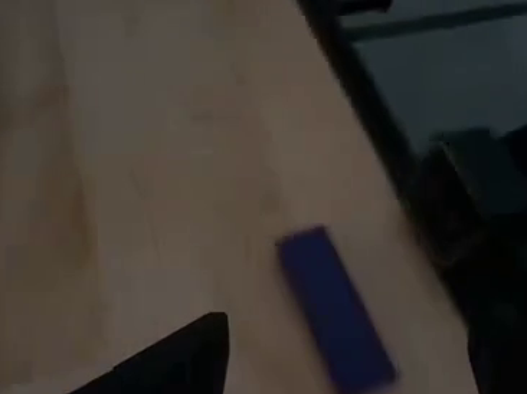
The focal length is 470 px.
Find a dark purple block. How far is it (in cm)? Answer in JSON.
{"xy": [360, 371], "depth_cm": 18.4}
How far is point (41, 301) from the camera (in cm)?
20.1
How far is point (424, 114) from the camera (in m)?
0.27
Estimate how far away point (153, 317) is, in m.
0.20
